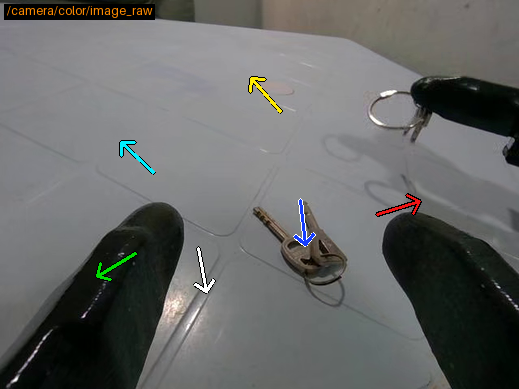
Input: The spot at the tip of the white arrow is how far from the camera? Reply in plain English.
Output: I'd say 152 mm.
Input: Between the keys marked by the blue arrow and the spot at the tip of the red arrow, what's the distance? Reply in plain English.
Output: It comes to 112 mm.
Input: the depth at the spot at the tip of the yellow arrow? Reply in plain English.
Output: Roughly 434 mm.
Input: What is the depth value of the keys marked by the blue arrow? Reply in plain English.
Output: Around 185 mm.
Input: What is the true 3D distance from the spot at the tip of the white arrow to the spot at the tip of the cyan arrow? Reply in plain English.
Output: Looks like 153 mm.
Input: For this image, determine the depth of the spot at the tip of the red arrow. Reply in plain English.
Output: It's roughly 244 mm from the lens.
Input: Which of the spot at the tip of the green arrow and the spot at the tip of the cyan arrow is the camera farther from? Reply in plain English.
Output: That would be the spot at the tip of the cyan arrow.
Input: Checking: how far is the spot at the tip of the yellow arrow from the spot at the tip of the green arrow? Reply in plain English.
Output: My estimate is 407 mm.
